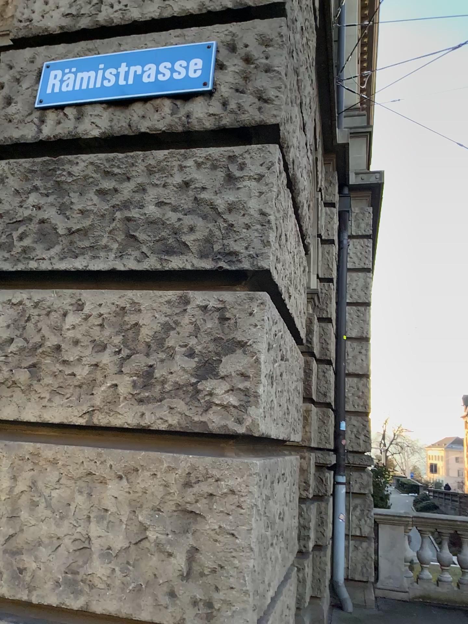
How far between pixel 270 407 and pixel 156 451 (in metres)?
0.43

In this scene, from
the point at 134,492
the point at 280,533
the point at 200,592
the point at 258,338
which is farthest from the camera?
the point at 280,533

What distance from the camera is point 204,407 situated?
153cm

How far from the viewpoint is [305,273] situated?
5.73 feet

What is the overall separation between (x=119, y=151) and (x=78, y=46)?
0.54 m

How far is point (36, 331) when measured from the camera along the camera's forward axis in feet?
5.70

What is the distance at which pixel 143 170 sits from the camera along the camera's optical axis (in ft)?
5.94

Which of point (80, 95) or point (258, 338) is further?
point (80, 95)

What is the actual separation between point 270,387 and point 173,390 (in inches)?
13.9

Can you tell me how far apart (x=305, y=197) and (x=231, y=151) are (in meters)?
0.29

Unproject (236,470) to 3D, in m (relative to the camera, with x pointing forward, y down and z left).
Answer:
(1.45, 0.46, -0.01)

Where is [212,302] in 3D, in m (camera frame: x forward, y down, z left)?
(1.61, -0.01, 0.07)

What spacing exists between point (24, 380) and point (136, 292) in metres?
0.47

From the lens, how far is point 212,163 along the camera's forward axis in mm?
1750

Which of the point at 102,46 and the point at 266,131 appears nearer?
the point at 266,131

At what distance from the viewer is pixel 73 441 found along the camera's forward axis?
1.65 meters

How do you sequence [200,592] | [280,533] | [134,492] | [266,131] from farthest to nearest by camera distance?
1. [280,533]
2. [266,131]
3. [134,492]
4. [200,592]

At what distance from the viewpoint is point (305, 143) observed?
5.72ft

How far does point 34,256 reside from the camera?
5.99 feet

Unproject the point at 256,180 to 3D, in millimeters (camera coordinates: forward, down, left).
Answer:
(1705, -412, -75)

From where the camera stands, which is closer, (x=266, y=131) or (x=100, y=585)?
(x=100, y=585)

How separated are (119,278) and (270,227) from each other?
56 centimetres

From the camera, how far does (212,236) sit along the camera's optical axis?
1.69 metres
